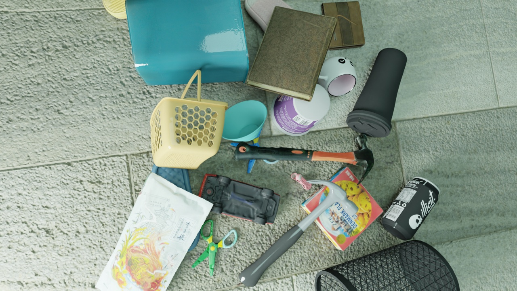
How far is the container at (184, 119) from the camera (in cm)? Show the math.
Edge pixels: (196, 70), (196, 168)
Physical span across the view ≈ 19.9 cm
Span in the image = 168 − 70 = 98 px
Focal length ≈ 370 px
Depth = focal length × physical span ÷ span in the image = 370 × 19.9 ÷ 98 = 75.1 cm
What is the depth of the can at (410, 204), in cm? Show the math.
Edge pixels: (429, 180), (391, 234)
Physical span across the view ≈ 16.0 cm
Span in the image = √((429 − 391)² + (234 − 180)²) = 66 px
Depth = focal length × physical span ÷ span in the image = 370 × 16.0 ÷ 66 = 89.7 cm
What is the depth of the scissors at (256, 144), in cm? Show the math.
Edge pixels: (233, 141), (250, 173)
Physical span across the view ≈ 8.5 cm
Span in the image = √((250 − 233)² + (173 − 141)²) = 36 px
Depth = focal length × physical span ÷ span in the image = 370 × 8.5 ÷ 36 = 87.4 cm
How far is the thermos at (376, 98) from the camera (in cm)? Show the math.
Edge pixels: (403, 52), (362, 133)
Physical span across the view ≈ 22.5 cm
Span in the image = √((403 − 362)² + (133 − 52)²) = 91 px
Depth = focal length × physical span ÷ span in the image = 370 × 22.5 ÷ 91 = 91.5 cm
